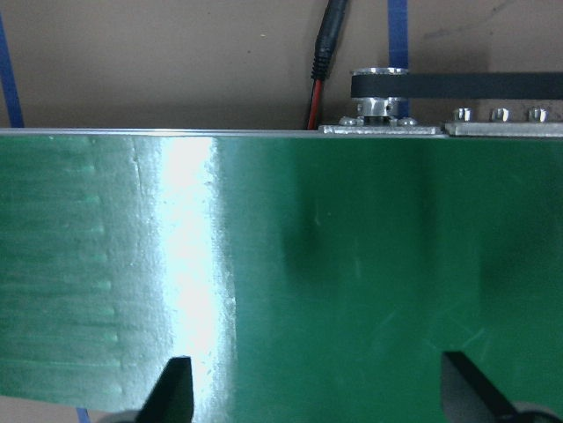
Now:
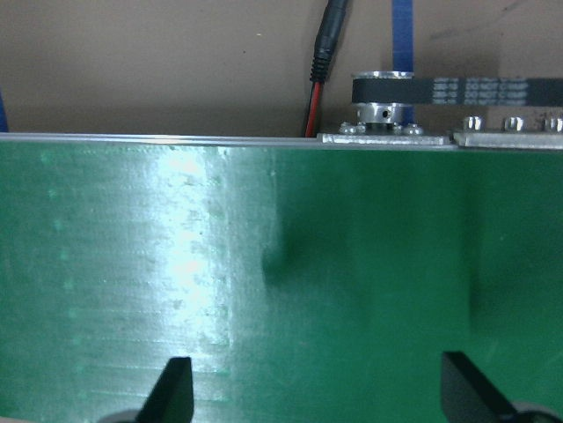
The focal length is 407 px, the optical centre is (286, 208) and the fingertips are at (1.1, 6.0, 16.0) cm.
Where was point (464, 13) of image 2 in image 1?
[456, 14]
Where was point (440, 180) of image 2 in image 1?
[432, 166]
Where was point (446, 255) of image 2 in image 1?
[443, 240]
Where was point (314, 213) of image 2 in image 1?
[318, 199]
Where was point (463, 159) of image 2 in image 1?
[453, 146]
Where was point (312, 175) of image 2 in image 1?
[315, 163]
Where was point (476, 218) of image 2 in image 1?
[468, 203]
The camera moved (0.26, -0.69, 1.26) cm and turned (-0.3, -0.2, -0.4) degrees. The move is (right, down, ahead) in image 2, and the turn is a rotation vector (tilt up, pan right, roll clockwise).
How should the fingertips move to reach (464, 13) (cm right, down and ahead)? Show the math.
Same point in image 1: (456, 14)
Lens distortion: small
Without the rotation = (456, 14) rotated by (0.3, 0.2, 0.4) degrees = (459, 12)
Shift in x = 459 - 464 = -5 px, too small to triangulate
Estimated depth ≈ 19.8 cm
Right of the camera = (x - centre x) * depth / focal length = (464 - 286) * 19.8 / 407 = 8.7 cm
Down from the camera = (y - centre y) * depth / focal length = (13 - 208) * 19.8 / 407 = -9.5 cm
Offset = (right, down, depth) - fingertips = (8.7, -9.5, 19.8) - (1.1, 6.0, 16.0) = (7.6, -15.5, 3.8) cm
Between the fingers? no
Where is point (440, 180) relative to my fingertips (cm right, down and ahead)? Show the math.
Same point in image 1: (432, 166)
Lens distortion: small
Without the rotation = (432, 166) rotated by (0.3, 0.2, 0.4) degrees = (434, 165)
Shift in y = 165 - 180 = -15 px
Pixels from centre = 165 - 208 = -43 px
Depth = (focal length * move down - pixels from centre * move ahead) / shift = (407 * (-0.69) - (-43) * 1.26) / (-15) = (-280.83 - (-54.18)) / (-15) = -226.65 / (-15) = 15.1 cm
Right of the camera = (x - centre x) * depth / focal length = (440 - 286) * 15.1 / 407 = 5.7 cm
Down from the camera = (y - centre y) * depth / focal length = (180 - 208) * 15.1 / 407 = -1.0 cm
Offset = (right, down, depth) - fingertips = (5.7, -1.0, 15.1) - (1.1, 6.0, 16.0) = (4.6, -7.0, -0.9) cm
Between the fingers? no
